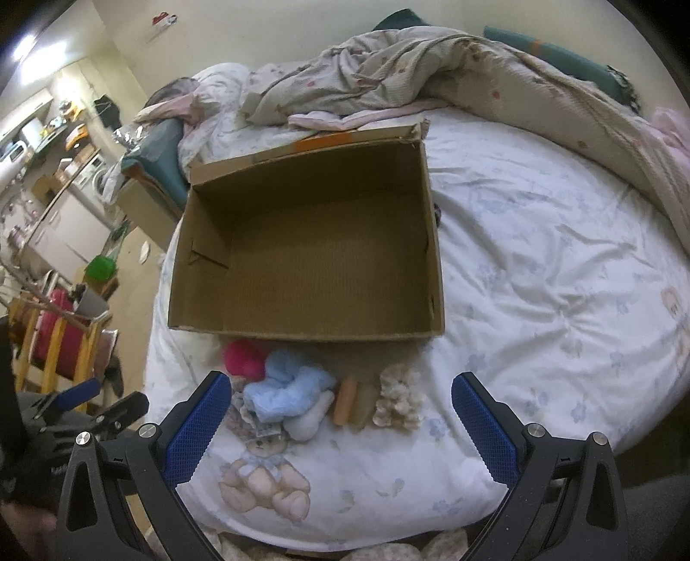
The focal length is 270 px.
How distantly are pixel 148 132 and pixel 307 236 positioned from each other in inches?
27.43

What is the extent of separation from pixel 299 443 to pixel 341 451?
0.05m

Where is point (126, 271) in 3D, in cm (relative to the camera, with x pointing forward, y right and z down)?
(147.5, -160.2, -20.9)

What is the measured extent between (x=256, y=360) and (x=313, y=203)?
0.22 metres

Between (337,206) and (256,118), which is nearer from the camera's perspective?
(337,206)

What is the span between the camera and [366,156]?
0.805 feet

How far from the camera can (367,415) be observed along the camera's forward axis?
9.39 inches

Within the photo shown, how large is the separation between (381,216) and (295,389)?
227 millimetres

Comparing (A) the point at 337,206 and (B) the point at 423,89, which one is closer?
(A) the point at 337,206

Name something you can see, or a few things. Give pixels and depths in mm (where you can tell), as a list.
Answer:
- chair [56, 336]
- crumpled beige blanket [431, 69]
- empty brown cardboard box [306, 246]: 340 mm
- white sock [308, 418]: 228 mm

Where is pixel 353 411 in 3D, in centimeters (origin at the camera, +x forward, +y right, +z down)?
(24.2, 1.0, 10.9)

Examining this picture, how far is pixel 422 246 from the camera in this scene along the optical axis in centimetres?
30.2

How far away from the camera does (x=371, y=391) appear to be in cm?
25.0

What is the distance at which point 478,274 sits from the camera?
29.7cm

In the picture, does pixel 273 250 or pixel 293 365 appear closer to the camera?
pixel 293 365

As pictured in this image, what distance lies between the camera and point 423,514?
0.604 feet

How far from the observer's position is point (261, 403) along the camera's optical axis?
225 mm

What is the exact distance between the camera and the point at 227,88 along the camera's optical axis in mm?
801
